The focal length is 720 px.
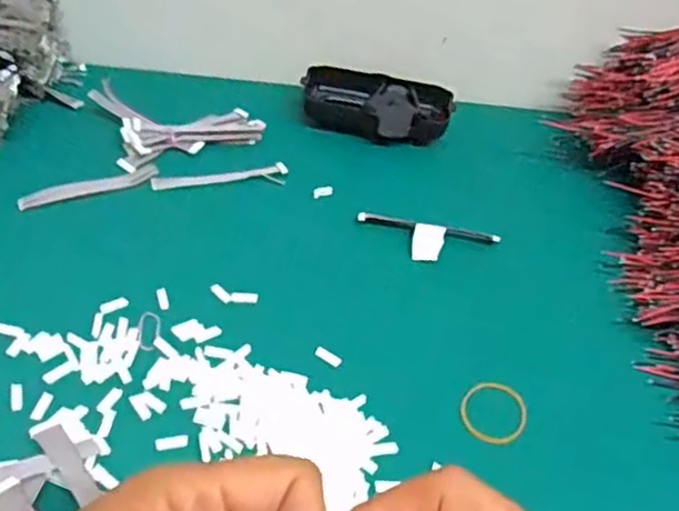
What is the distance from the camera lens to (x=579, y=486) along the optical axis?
34.2 centimetres

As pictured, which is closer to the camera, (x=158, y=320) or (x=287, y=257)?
(x=158, y=320)

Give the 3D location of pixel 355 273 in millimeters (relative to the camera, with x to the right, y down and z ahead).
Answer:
(9, 11, 422)

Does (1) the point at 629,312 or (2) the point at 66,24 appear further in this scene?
(2) the point at 66,24

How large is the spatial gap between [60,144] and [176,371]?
0.686ft

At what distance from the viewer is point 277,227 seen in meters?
0.443

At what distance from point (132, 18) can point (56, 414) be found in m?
0.364

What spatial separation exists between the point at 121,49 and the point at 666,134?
1.370ft

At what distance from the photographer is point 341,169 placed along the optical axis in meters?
0.492

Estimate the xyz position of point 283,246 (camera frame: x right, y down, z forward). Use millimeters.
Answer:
(-34, -6, 434)

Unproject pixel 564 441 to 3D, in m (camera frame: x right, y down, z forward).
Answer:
(0.110, 0.091, 0.351)

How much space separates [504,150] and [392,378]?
22.4 centimetres

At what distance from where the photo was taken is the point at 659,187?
46.4cm

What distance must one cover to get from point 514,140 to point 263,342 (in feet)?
0.841

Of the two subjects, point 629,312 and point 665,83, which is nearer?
point 629,312

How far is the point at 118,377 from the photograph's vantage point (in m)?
0.349

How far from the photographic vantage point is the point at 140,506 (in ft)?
0.639

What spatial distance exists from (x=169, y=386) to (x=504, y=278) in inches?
8.12

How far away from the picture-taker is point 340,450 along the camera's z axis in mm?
332

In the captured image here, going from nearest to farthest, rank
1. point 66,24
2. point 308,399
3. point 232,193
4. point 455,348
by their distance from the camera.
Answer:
point 308,399, point 455,348, point 232,193, point 66,24

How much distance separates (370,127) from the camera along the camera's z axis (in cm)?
51.1

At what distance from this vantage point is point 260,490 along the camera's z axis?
0.208 meters

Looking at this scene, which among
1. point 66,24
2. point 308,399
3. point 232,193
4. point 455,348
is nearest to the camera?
point 308,399
